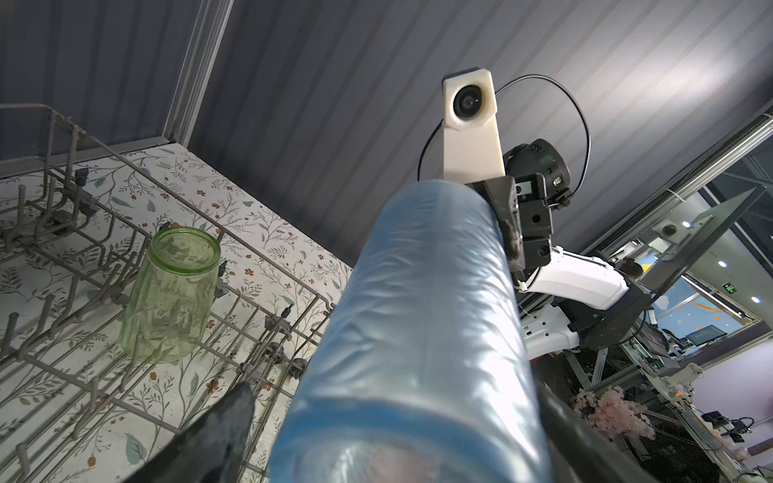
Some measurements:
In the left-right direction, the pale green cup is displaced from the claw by 20.8 centimetres left.
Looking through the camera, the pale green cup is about 26.7 centimetres away.
